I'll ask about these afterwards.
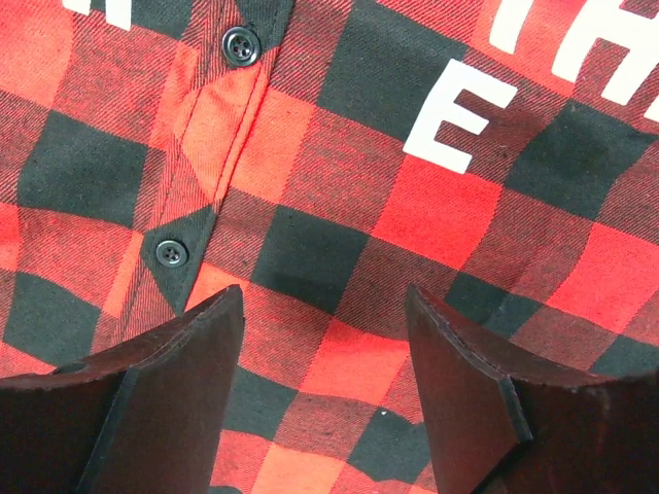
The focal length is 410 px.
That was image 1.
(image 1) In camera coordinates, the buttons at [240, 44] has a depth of 13 centimetres.
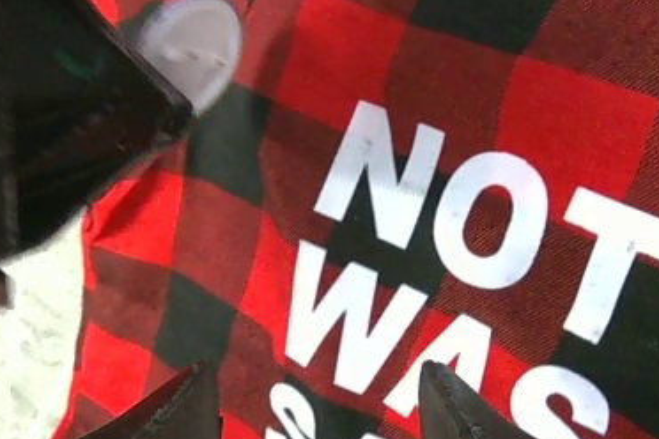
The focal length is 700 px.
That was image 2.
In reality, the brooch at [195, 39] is 3 centimetres wide.
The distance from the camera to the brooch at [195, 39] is 20 centimetres.
